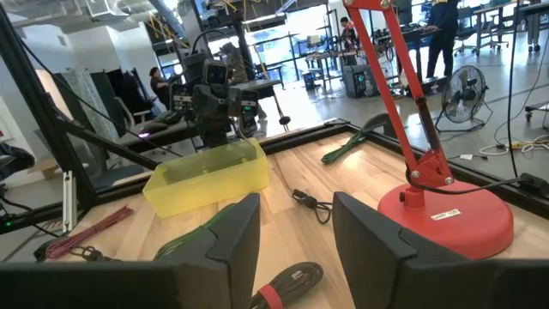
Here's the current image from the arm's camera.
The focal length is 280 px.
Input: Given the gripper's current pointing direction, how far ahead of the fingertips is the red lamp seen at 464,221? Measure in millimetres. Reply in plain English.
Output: To be level with the red lamp seen at 464,221, the gripper must still advance 171 millimetres.
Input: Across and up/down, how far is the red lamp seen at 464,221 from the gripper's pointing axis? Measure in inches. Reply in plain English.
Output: The alignment correction needed for the red lamp seen at 464,221 in the gripper frame is 8.1 inches right and 4.9 inches down.
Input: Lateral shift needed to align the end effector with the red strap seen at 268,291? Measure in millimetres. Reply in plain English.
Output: Relative to the jaws, the side-to-side position of the red strap seen at 268,291 is 15 millimetres left.
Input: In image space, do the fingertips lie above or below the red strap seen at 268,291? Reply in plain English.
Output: The fingertips appear above the red strap seen at 268,291 in the photo.
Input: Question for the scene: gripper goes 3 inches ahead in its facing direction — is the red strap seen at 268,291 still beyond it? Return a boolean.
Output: True
